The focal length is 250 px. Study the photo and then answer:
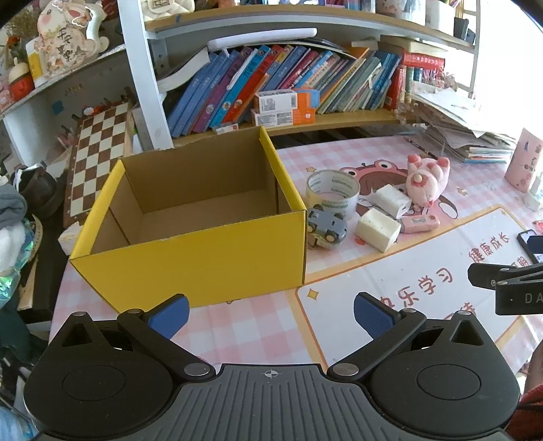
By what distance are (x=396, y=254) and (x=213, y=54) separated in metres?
0.53

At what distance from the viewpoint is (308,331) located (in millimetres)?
258

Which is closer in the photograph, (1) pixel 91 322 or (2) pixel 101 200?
(1) pixel 91 322

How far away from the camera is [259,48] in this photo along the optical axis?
1.494 feet

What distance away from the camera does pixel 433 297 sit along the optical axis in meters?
0.27

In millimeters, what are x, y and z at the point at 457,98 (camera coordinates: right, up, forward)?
(560, 411, 532)

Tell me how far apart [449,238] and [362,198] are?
0.17m

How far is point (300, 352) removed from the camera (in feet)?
0.79

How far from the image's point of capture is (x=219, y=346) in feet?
0.82

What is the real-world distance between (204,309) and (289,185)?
17.2cm

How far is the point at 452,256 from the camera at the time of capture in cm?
30.7

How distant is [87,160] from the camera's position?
0.40 metres

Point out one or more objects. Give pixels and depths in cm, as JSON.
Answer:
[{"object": "tape roll", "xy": [333, 190], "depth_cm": 42.0}, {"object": "cream block", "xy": [377, 229], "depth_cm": 31.5}, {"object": "white charger", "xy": [390, 200], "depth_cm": 36.3}, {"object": "open yellow cardboard box", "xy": [204, 265], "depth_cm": 23.4}, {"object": "chessboard", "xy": [97, 159], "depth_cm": 39.6}, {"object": "pink plush pig", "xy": [428, 178], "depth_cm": 34.5}]

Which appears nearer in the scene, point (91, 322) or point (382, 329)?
point (91, 322)

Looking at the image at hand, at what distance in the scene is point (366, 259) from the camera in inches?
12.57

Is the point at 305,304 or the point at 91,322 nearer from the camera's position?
the point at 91,322

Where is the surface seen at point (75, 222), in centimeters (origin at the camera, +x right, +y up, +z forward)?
(-35.8, 2.2, 35.9)

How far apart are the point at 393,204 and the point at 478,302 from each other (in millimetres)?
199
